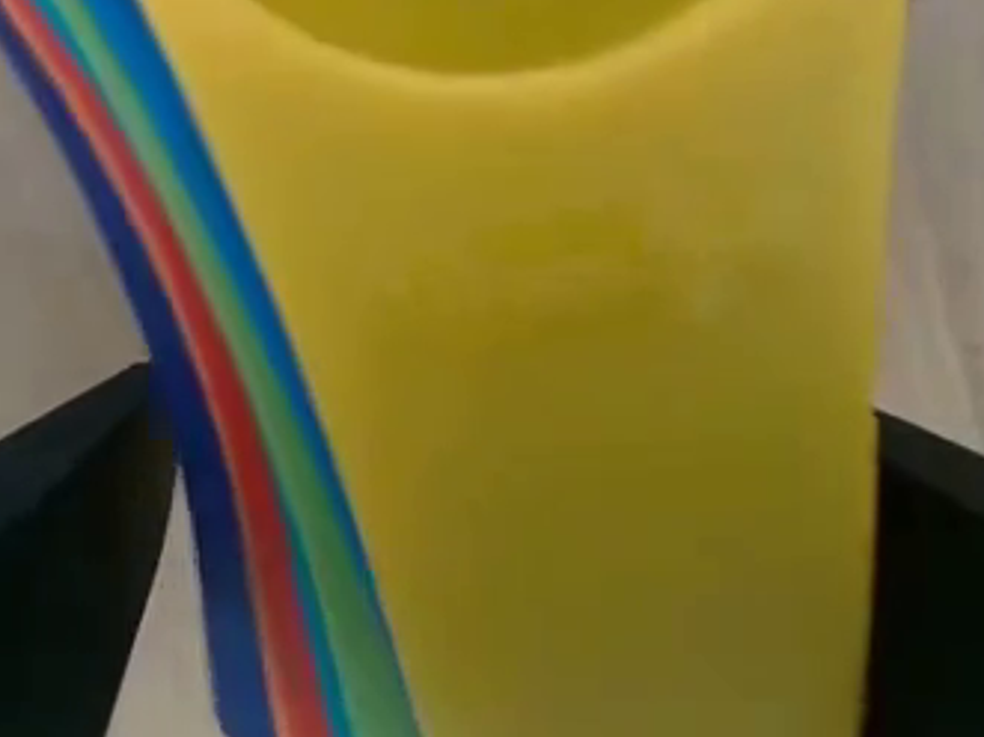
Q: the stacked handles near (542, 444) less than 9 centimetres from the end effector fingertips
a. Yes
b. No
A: a
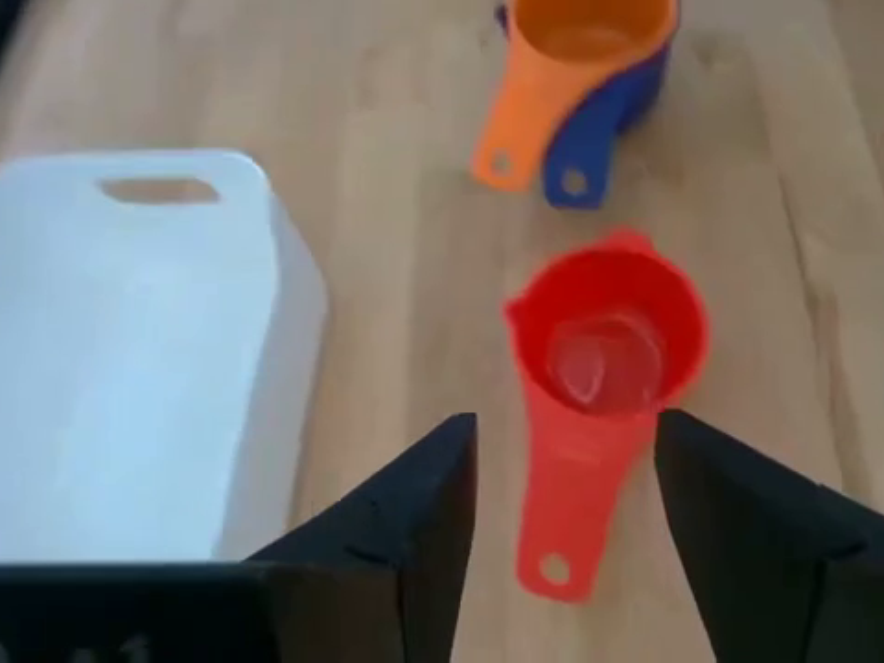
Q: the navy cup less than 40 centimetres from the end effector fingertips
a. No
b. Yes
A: b
